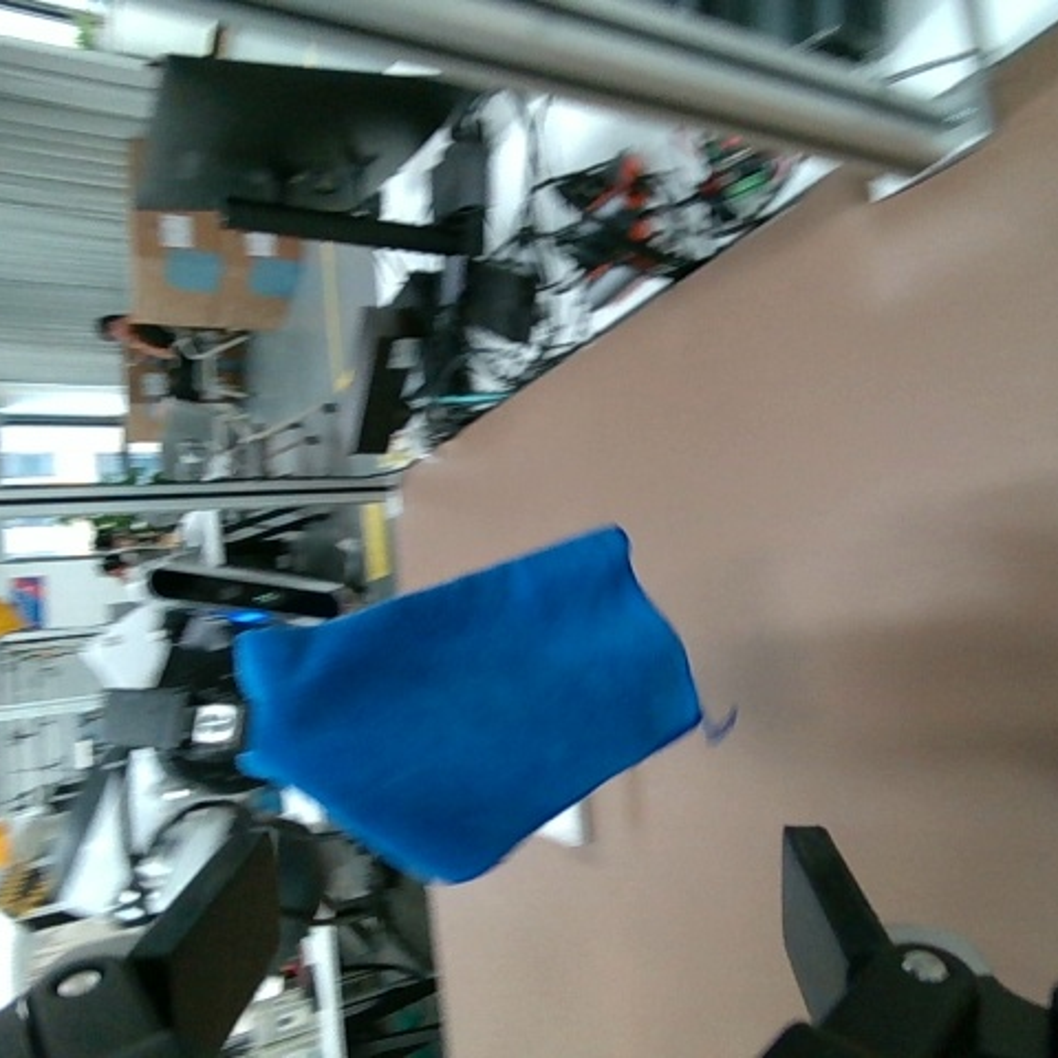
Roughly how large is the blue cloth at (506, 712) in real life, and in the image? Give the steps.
Real size ≈ 22.4 cm
Opposite edges: (272, 781), (687, 660)
Apparent size = √((687 − 272)² + (781 − 660)²) = 432 px
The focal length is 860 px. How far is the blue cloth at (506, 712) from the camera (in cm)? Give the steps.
Depth = focal length × real size / apparent size = 860 × 22.4 / 432 = 44.6 cm
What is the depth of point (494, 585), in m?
0.452
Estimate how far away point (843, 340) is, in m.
0.634
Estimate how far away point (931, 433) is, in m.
0.569
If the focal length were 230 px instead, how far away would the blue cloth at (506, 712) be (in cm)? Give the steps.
Depth = focal length × real size / apparent size = 230 × 22.4 / 432 = 11.9 cm
